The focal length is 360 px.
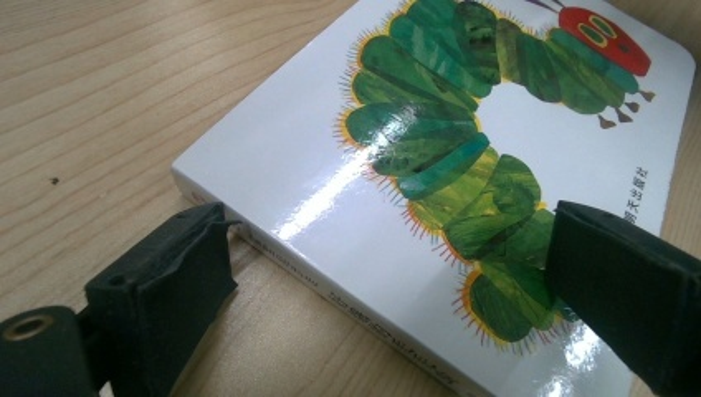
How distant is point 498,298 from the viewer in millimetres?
97

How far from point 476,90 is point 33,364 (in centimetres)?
12.7

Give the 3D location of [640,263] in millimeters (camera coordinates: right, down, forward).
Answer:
(52, 12, 64)

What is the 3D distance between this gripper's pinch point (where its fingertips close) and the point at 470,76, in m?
0.056

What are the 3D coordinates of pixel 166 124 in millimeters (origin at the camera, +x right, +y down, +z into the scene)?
(-62, -25, 119)

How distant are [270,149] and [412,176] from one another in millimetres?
41

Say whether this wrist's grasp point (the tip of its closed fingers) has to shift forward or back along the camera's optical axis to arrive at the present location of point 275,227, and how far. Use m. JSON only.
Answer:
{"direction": "back", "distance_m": 0.018}

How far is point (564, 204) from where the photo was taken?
86 mm

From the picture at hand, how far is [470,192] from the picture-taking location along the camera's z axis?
100 millimetres

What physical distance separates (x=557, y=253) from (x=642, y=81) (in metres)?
0.120

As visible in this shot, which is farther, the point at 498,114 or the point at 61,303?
the point at 498,114

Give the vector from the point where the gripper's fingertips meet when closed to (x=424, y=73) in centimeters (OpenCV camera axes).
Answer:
(1.4, -4.4, 0.8)

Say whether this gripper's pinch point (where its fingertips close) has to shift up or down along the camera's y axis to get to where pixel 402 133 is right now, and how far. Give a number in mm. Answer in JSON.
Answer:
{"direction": "up", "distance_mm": 21}

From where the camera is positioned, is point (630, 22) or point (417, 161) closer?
point (417, 161)

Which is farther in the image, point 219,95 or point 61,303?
point 219,95

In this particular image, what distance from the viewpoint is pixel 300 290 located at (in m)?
0.103

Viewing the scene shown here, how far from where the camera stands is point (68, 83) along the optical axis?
0.391ft

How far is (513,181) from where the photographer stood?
0.105m

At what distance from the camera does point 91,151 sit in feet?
0.359

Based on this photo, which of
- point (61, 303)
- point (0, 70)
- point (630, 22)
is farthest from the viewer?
point (630, 22)

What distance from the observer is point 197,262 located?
70mm

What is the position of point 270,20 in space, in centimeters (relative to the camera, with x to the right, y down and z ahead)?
(-3.5, -7.7, 15.5)

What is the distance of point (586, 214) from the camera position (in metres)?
0.080

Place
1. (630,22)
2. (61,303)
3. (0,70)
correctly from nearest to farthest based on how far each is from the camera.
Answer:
(61,303)
(0,70)
(630,22)

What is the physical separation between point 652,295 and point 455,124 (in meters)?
0.065

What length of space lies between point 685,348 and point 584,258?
2.3 cm

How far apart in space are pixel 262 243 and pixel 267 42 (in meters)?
0.092
